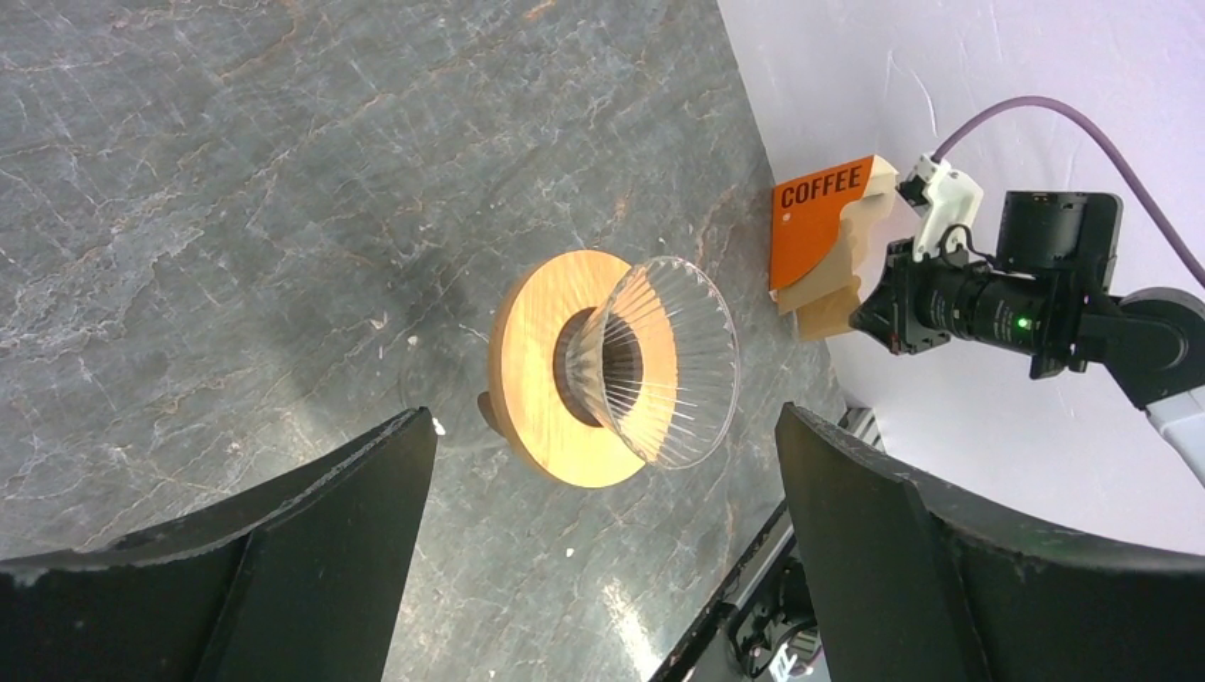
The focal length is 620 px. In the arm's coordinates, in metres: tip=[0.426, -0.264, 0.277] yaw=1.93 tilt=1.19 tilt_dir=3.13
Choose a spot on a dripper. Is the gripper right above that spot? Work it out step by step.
Dripper: at (624, 371)
Going straight down, the gripper lands at: (288, 433)
Gap right in the image ≈ 0.124 m
Gap up in the image ≈ 0.032 m
Image right, in the arm's axes = (cos(yaw), sin(yaw)) = (cos(1.93), sin(1.93)) = (-0.352, 0.936)
Image up, in the arm's axes = (-sin(yaw), cos(yaw)) = (-0.936, -0.352)
Move = gap right × image right + gap up × image up = 0.124 × (-0.352, 0.936) + 0.032 × (-0.936, -0.352) = (-0.074, 0.105) m
New position = tip + move = (0.426, -0.264) + (-0.074, 0.105) = (0.352, -0.159) m
Length of the move = √((-0.074)² + 0.105²) = 0.128 m
Lined up (within 0.02 m)? 0.128 ≥ 0.02, so no
